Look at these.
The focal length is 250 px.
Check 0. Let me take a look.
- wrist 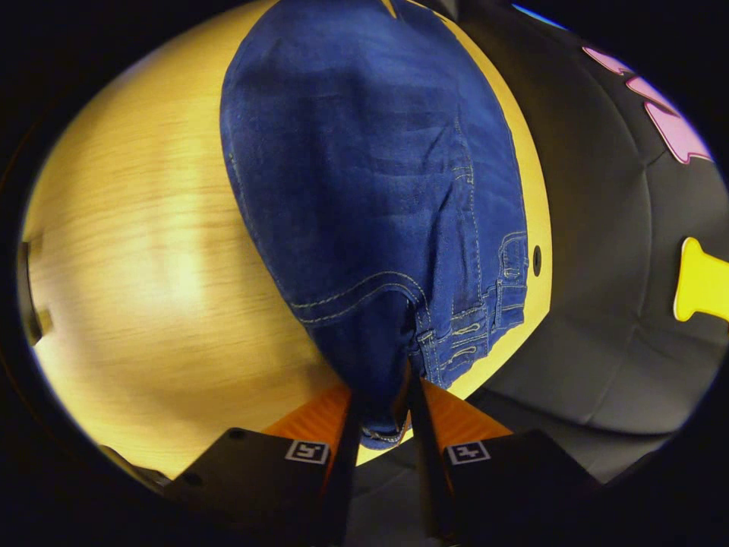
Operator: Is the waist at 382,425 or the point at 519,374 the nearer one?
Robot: waist at 382,425
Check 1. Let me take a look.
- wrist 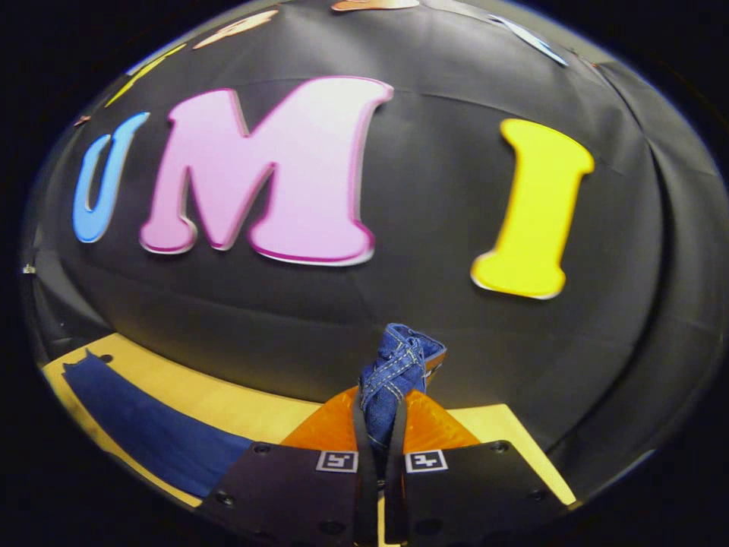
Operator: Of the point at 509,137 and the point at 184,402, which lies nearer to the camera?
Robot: point at 509,137
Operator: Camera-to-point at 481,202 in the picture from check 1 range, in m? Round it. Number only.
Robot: 0.23
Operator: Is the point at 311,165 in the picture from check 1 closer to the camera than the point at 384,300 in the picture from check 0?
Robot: No.
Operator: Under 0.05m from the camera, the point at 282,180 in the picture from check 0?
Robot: No.
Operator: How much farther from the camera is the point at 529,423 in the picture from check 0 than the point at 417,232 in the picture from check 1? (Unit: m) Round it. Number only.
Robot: 0.12
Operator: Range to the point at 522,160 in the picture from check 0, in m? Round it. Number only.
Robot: 0.29
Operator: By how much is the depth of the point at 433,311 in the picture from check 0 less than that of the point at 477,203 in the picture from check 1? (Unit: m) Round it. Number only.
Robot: 0.08
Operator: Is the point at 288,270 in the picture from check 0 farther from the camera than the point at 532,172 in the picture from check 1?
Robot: No.
